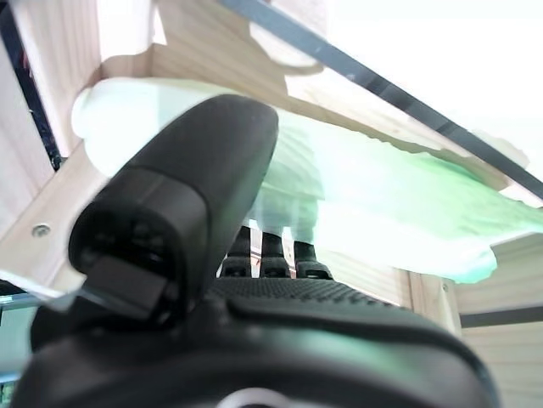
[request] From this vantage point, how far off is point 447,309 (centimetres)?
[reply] About 25.3 centimetres
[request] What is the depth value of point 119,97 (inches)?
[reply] About 4.9 inches
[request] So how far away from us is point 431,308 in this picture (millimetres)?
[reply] About 253 millimetres
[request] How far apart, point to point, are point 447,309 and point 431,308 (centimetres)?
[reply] About 1.6 centimetres
